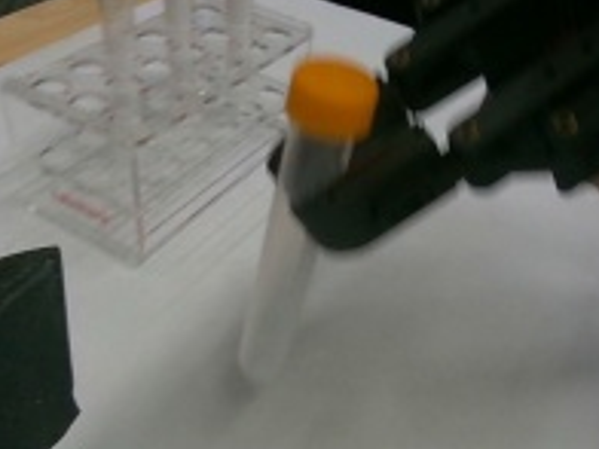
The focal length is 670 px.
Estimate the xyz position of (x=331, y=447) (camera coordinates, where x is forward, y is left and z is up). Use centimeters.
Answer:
(25.9, -1.3, -8.9)

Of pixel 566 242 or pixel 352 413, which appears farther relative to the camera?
pixel 566 242

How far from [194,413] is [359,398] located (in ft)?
0.227

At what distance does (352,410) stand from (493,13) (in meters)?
0.165

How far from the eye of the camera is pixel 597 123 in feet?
0.493

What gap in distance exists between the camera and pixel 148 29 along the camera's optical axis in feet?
1.215

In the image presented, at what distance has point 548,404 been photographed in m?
0.284

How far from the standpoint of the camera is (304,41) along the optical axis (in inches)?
14.94

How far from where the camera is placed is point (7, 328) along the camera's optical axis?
0.083 meters

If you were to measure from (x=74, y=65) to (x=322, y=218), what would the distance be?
0.216m

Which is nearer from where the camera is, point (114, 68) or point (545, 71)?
point (545, 71)

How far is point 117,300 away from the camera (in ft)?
1.011

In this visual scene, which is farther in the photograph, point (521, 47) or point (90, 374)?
point (90, 374)

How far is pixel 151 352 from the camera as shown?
28.7 cm

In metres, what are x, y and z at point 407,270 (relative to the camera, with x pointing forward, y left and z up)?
(0.343, -0.056, -0.024)

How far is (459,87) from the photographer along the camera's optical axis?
0.200m

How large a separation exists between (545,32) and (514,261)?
18.5cm
